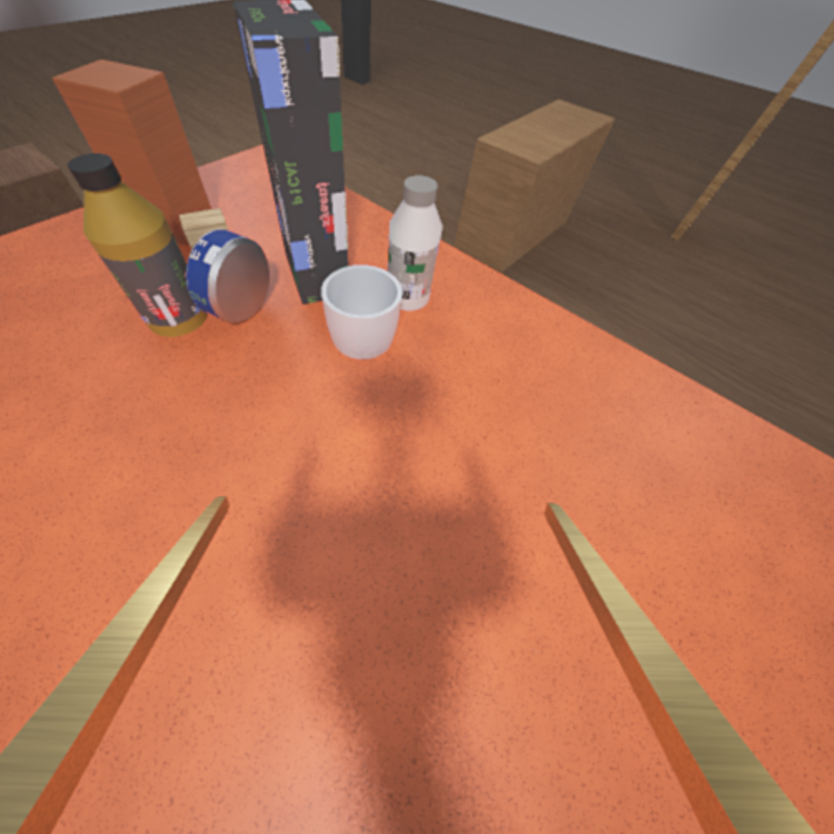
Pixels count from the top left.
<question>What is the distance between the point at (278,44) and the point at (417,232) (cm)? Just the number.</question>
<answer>16</answer>
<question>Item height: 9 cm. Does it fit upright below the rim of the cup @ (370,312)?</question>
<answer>no</answer>
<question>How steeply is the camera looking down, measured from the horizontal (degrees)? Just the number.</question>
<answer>57</answer>
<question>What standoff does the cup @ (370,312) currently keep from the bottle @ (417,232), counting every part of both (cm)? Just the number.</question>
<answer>2</answer>
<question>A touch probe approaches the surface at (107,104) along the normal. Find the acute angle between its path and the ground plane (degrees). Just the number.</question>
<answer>0</answer>
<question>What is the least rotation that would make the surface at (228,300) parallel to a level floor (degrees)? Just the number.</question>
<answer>90</answer>
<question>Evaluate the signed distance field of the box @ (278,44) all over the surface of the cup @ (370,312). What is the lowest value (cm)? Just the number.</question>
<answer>3</answer>
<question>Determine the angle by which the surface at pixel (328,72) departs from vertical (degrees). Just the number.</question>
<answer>0</answer>
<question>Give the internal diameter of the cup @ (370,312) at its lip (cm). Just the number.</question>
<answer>7</answer>
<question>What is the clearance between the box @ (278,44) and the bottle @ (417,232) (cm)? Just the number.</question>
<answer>4</answer>
